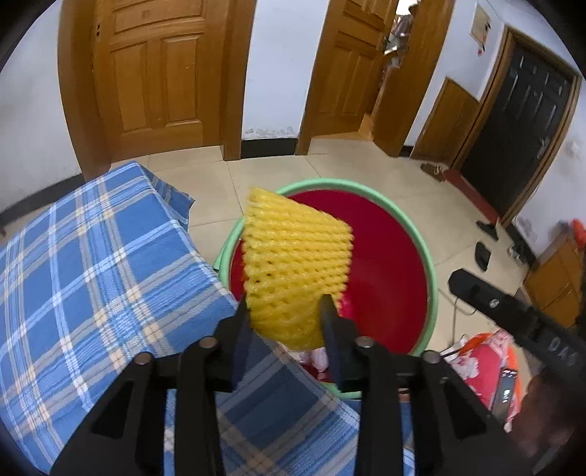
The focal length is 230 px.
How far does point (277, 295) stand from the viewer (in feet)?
0.350

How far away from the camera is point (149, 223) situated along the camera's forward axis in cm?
19.0

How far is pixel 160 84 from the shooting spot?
2.849 feet

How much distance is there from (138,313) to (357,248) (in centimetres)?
30.4

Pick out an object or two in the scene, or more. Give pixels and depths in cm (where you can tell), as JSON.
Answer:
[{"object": "red bin", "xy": [388, 264], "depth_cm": 30.2}, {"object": "blue checked cloth", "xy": [95, 264]}]

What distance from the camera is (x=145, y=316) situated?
0.441 ft

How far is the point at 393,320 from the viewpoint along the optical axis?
0.904ft

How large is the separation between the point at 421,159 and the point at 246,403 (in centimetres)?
232.0

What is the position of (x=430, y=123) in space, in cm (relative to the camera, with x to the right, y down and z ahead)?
(120.1, -102.1, 146.2)

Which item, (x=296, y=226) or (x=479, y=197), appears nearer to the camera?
(x=296, y=226)

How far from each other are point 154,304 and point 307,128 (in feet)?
4.397

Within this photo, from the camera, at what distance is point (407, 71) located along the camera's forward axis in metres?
1.204

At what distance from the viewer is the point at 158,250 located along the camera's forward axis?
17.3 centimetres

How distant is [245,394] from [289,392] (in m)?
0.029

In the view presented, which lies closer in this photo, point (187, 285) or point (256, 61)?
point (187, 285)

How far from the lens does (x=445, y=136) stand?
162.4 cm

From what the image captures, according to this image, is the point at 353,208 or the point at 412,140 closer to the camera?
the point at 353,208

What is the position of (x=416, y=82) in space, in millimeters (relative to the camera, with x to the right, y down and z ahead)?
(961, -1214, 1189)
